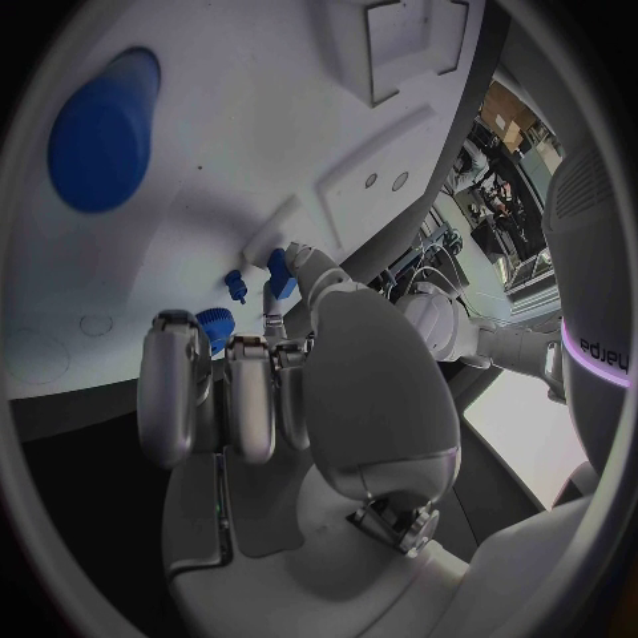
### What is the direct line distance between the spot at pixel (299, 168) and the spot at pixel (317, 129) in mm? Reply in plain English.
It comes to 21 millimeters.

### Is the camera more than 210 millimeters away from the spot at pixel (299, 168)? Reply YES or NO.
NO

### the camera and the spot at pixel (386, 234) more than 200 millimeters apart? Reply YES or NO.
YES

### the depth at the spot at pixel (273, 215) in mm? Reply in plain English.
About 110 millimeters.

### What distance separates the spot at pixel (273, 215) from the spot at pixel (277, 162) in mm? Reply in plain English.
Around 34 millimeters.

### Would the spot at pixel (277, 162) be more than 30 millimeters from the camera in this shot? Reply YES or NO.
YES

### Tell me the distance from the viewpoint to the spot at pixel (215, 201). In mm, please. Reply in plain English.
About 72 millimeters from the camera.

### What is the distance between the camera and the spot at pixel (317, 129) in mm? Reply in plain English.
Roughly 72 millimeters from the viewpoint.

